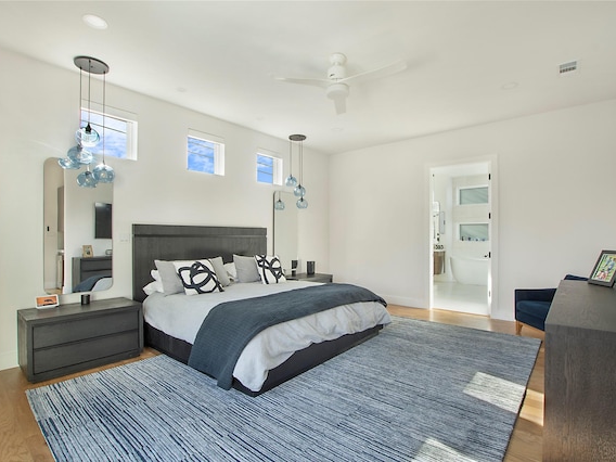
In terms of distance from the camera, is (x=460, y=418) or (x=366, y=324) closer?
(x=460, y=418)

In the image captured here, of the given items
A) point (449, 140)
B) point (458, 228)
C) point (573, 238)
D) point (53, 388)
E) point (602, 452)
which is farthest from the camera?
point (458, 228)

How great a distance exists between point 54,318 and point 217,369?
1572mm

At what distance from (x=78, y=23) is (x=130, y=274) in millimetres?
2585

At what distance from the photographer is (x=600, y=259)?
3227 millimetres

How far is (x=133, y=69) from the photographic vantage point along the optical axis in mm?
3508

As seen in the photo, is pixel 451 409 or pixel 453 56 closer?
pixel 451 409

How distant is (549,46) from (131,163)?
4.57 m

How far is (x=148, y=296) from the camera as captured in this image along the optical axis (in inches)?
157

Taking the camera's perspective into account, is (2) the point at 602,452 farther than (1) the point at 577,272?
No

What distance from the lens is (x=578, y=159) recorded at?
14.4 feet

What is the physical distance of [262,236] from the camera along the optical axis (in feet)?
18.4

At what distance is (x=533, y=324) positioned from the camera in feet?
12.6

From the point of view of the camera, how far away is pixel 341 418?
2.29m

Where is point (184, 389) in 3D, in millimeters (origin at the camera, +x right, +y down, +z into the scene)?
(-1008, 1304, 2728)

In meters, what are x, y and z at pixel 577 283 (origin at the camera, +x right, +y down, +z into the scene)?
(2.45, 0.48, 2.96)

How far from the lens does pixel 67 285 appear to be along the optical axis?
351 centimetres

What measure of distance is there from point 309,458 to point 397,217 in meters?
4.80

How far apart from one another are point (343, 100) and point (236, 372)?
2609mm

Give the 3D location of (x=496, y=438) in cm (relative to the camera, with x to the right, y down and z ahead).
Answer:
(117, 129, 204)

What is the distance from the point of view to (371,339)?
3.97 metres

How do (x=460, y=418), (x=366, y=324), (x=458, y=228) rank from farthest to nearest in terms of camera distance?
1. (x=458, y=228)
2. (x=366, y=324)
3. (x=460, y=418)

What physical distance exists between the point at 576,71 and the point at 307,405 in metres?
4.20
